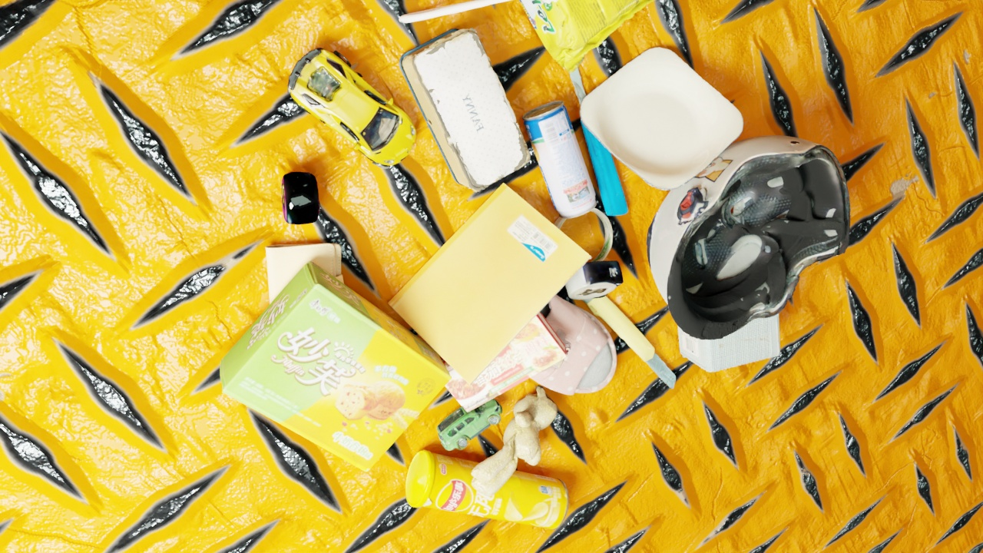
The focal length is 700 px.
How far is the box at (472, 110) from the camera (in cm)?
79.6
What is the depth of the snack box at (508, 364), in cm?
86.9
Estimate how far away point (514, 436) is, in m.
0.873
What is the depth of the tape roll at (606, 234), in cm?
91.5
